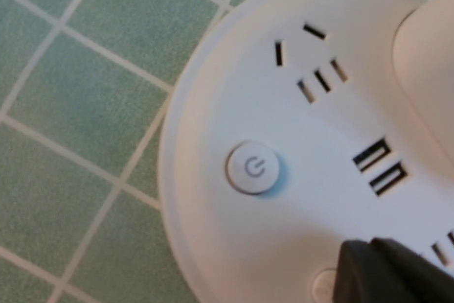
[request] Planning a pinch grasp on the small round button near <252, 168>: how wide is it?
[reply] 15 mm.
